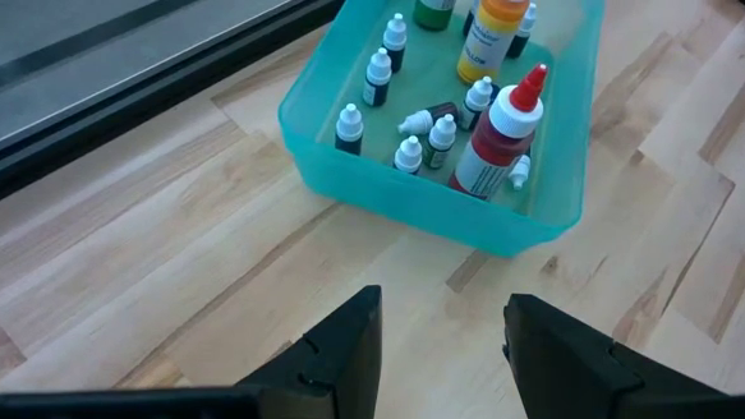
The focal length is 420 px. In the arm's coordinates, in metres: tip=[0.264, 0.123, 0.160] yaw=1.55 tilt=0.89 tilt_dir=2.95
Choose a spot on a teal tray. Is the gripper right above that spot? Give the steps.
Teal tray: at (516, 221)
Where the gripper would land: (376, 397)
Error right in the picture ~ 0.068 m
Error up in the picture ~ 0.085 m
Picture right, in the arm's axes = (cos(yaw), sin(yaw)) = (cos(1.55), sin(1.55)) = (0.021, 1.000)
Picture up, in the arm's axes = (-sin(yaw), cos(yaw)) = (-1.000, 0.021)
Move = error right * picture right + error up * picture up = 0.068 * (0.021, 1.000) + 0.085 * (-1.000, 0.021) = (-0.084, 0.070) m
Target = tip + move = (0.264, 0.123) + (-0.084, 0.070) = (0.180, 0.193) m
Length of the move = sqrt((-0.084)**2 + 0.070**2) = 0.109 m
Lined up (within 0.02 m)? 0.109 >= 0.02, so no
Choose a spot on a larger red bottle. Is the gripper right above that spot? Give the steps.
Larger red bottle: at (500, 142)
Where the gripper would land: (376, 397)
Error right in the picture ~ 0.055 m
Error up in the picture ~ 0.127 m
Picture right, in the arm's axes = (cos(yaw), sin(yaw)) = (cos(1.55), sin(1.55)) = (0.021, 1.000)
Picture up, in the arm's axes = (-sin(yaw), cos(yaw)) = (-1.000, 0.021)
Move = error right * picture right + error up * picture up = 0.055 * (0.021, 1.000) + 0.127 * (-1.000, 0.021) = (-0.126, 0.058) m
Target = tip + move = (0.264, 0.123) + (-0.126, 0.058) = (0.138, 0.181) m
Length of the move = sqrt((-0.126)**2 + 0.058**2) = 0.139 m
Lined up (within 0.02 m)? 0.139 >= 0.02, so no
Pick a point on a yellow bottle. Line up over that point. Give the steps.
Yellow bottle: at (482, 59)
Where the gripper would land: (376, 397)
Error right in the picture ~ 0.071 m
Error up in the picture ~ 0.255 m
Picture right, in the arm's axes = (cos(yaw), sin(yaw)) = (cos(1.55), sin(1.55)) = (0.021, 1.000)
Picture up, in the arm's axes = (-sin(yaw), cos(yaw)) = (-1.000, 0.021)
Move = error right * picture right + error up * picture up = 0.071 * (0.021, 1.000) + 0.255 * (-1.000, 0.021) = (-0.254, 0.076) m
Target = tip + move = (0.264, 0.123) + (-0.254, 0.076) = (0.010, 0.199) m
Length of the move = sqrt((-0.254)**2 + 0.076**2) = 0.265 m
Lined up to begin with (within 0.02 m)? 0.265 >= 0.02, so no
